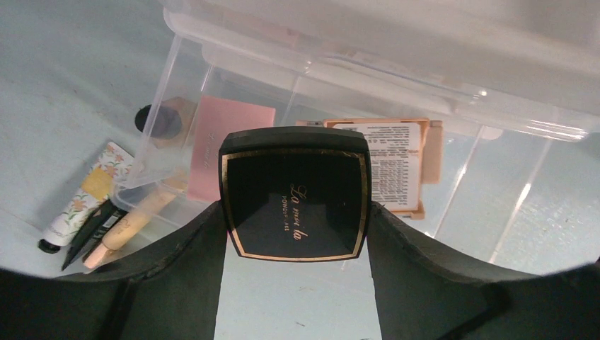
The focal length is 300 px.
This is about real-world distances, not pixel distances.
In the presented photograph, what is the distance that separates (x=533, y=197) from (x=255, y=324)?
320 mm

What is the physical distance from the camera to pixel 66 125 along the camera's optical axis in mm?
285

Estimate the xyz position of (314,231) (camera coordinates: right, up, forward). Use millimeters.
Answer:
(6, -27, 136)

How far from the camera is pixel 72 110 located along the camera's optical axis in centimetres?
28.4

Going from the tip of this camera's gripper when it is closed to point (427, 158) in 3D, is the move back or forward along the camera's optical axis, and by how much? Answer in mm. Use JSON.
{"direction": "forward", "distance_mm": 65}

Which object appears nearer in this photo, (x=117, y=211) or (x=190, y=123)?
(x=190, y=123)

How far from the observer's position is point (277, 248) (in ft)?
0.46

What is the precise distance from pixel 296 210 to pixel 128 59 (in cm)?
24.9

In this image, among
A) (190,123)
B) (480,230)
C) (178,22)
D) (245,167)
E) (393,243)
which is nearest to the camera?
(393,243)

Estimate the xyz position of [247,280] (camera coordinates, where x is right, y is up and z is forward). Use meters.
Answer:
(-0.055, -0.111, 0.310)

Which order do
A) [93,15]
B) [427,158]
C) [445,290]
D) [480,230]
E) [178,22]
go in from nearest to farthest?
[445,290] < [178,22] < [427,158] < [93,15] < [480,230]

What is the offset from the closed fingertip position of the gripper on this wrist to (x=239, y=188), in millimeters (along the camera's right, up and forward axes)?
(-25, 11, -21)

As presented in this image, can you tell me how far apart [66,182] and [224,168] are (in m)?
0.26

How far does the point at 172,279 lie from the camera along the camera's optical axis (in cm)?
7.8

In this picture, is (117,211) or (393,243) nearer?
(393,243)

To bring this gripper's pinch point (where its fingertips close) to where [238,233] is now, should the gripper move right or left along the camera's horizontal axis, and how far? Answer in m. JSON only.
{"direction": "left", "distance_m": 0.027}

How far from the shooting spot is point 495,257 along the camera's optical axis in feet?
1.05

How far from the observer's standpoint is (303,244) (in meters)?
0.14

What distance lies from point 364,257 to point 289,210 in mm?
208

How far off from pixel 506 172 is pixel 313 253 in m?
0.27

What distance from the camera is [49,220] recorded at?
0.964 ft

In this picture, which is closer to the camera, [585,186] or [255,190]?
[255,190]

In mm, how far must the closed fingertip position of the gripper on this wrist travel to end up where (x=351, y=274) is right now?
195

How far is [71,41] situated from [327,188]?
0.30 metres

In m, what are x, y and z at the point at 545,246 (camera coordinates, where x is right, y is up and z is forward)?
(0.262, -0.081, 0.323)

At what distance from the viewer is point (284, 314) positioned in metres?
0.32

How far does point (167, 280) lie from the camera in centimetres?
7.5
